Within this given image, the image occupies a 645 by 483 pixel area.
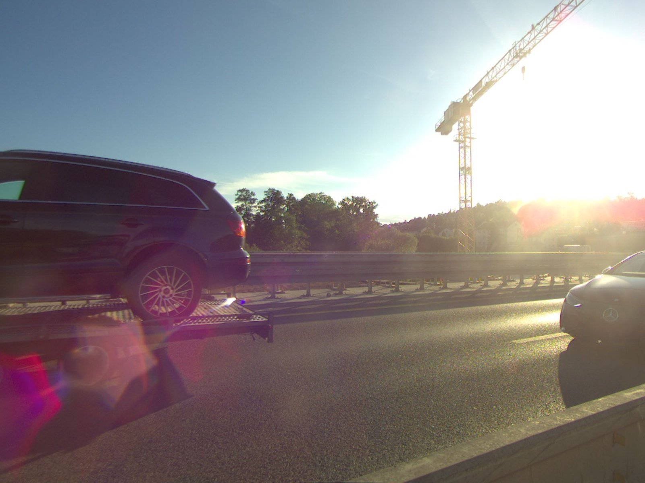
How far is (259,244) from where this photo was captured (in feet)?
17.4

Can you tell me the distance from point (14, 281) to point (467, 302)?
28.8 feet

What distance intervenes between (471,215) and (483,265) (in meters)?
57.8

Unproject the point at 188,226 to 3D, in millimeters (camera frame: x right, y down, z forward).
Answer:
(-1497, -167, 4533)

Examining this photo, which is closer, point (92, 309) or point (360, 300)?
point (92, 309)

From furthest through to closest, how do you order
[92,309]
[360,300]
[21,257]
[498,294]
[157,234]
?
[498,294] > [360,300] > [92,309] > [157,234] > [21,257]

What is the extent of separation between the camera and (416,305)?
919cm

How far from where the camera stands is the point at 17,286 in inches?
151

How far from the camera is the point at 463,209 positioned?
2628 inches

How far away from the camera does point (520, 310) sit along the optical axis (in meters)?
8.55

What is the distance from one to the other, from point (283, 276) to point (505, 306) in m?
6.15

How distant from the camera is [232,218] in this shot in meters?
4.77

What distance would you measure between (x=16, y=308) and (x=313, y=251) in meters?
3.46

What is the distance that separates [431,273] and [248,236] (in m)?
8.67

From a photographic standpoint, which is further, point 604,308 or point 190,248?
point 604,308

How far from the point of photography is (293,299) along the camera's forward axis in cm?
635

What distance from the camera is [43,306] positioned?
16.8 ft

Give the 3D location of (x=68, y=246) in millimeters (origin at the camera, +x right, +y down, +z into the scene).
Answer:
(-2474, 46, 4024)

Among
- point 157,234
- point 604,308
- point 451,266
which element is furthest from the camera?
point 451,266

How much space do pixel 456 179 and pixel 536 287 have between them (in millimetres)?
58714

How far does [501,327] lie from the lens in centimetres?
679

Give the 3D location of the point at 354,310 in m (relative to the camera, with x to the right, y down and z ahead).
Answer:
(0.70, 1.42, 8.48)
